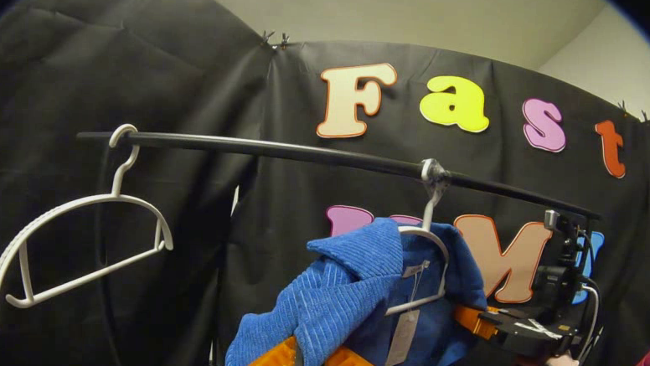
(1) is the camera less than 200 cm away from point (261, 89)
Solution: yep
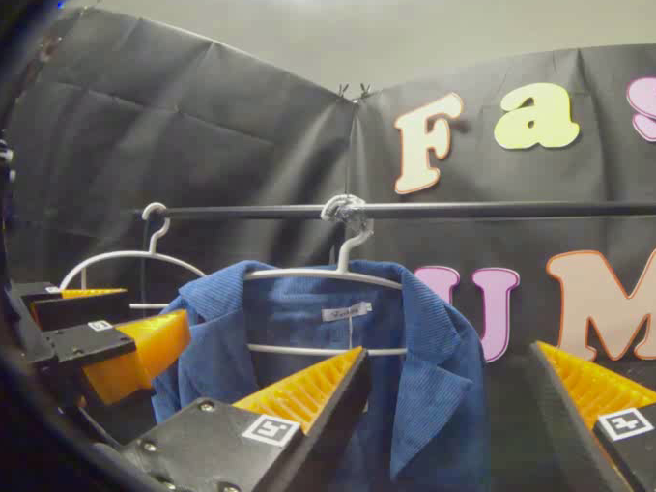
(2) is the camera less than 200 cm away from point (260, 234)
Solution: yep
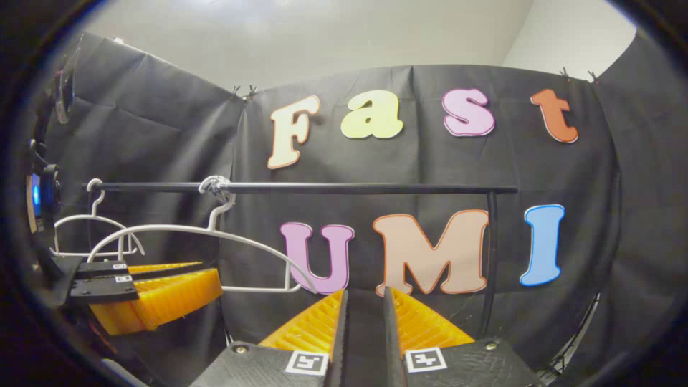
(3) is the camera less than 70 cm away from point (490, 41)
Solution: nope
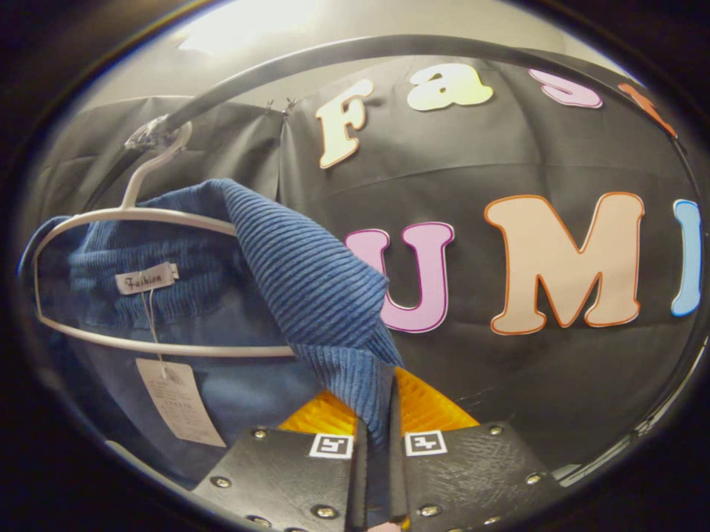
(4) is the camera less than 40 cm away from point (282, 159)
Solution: nope
